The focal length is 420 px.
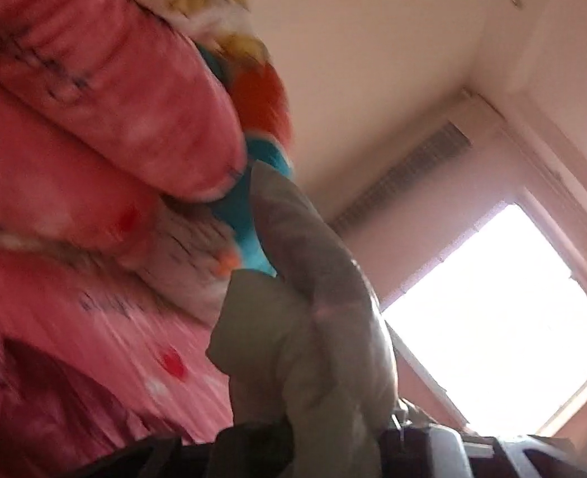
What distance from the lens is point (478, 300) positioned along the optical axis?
7.621 feet

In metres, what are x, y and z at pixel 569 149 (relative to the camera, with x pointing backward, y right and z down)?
(-2.120, 1.619, -0.613)

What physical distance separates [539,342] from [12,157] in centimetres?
265.4

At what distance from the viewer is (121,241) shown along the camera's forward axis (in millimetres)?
573

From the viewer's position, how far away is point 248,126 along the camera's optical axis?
2.526 ft

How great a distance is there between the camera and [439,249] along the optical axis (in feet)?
7.736

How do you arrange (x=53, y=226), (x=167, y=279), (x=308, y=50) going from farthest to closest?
(x=308, y=50) → (x=167, y=279) → (x=53, y=226)

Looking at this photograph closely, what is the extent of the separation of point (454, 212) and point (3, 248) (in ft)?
7.725

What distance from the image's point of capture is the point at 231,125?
0.566 metres

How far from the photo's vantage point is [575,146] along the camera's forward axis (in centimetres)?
210.1

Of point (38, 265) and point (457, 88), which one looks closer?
point (38, 265)

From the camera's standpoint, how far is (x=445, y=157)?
240.6 cm

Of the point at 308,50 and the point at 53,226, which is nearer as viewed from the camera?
the point at 53,226

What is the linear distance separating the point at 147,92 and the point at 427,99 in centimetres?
224.5

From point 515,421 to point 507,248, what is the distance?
3.507 ft

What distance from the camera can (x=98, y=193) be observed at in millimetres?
468

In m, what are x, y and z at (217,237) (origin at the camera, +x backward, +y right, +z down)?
(-0.678, -0.123, -0.004)

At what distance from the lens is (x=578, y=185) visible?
2.097m

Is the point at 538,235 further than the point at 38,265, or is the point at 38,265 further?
the point at 538,235

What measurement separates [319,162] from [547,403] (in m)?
1.973

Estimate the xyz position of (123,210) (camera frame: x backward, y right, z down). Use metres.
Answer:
(-0.529, -0.225, -0.044)

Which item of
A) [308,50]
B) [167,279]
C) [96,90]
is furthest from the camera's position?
[308,50]

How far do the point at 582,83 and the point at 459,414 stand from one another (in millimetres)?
2016
